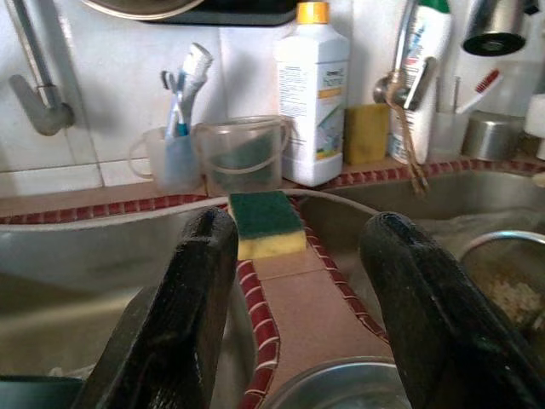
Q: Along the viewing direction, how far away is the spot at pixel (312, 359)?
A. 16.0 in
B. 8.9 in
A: B
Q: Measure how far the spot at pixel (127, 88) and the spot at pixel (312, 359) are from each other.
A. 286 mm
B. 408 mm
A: B
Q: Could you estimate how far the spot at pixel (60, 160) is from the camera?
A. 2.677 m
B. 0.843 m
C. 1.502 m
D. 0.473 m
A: D
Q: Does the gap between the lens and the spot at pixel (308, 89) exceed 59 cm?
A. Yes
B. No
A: B
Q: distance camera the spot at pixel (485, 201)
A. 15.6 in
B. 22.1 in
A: B
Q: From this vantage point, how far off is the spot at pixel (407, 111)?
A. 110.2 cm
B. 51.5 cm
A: B
